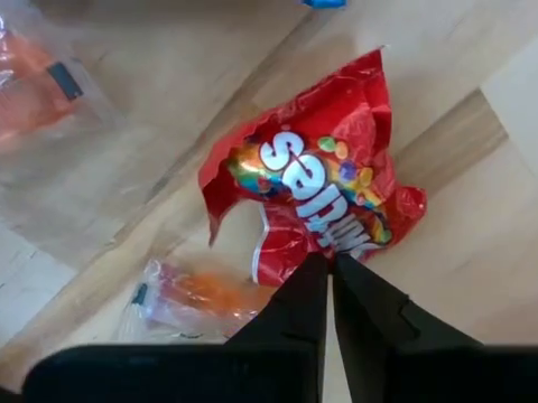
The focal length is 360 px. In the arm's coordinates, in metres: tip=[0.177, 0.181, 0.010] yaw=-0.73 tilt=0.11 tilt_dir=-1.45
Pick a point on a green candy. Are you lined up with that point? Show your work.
Green candy: at (327, 143)
Where the gripper would land: (321, 237)
Error right in the picture ≈ -0.003 m
Error up in the picture ≈ 0.041 m
Picture right, in the arm's axes = (cos(yaw), sin(yaw)) = (cos(-0.73), sin(-0.73)) = (0.745, -0.667)
Picture up, in the arm's axes = (-sin(yaw), cos(yaw)) = (0.667, 0.745)
Move = error right · picture right + error up · picture up = -0.003 · (0.745, -0.667) + 0.041 · (0.667, 0.745) = (0.025, 0.033) m
New position = tip + move = (0.177, 0.181) + (0.025, 0.033) = (0.202, 0.214) m
Distance to move = √(0.025² + 0.033²) = 0.041 m
Lined up (within 0.02 m)? 0.041 ≥ 0.02, so no
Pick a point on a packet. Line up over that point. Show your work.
Packet: at (302, 161)
Where the gripper would land: (321, 237)
Error right in the picture ≈ -0.009 m
Error up in the picture ≈ 0.037 m
Picture right, in the arm's axes = (cos(yaw), sin(yaw)) = (cos(-0.73), sin(-0.73)) = (0.745, -0.667)
Picture up, in the arm's axes = (-sin(yaw), cos(yaw)) = (0.667, 0.745)
Move = error right · picture right + error up · picture up = -0.009 · (0.745, -0.667) + 0.037 · (0.667, 0.745) = (0.018, 0.034) m
New position = tip + move = (0.177, 0.181) + (0.018, 0.034) = (0.195, 0.215) m
Distance to move = √(0.018² + 0.034²) = 0.038 m
Lined up already (within 0.02 m)? 0.038 ≥ 0.02, so no
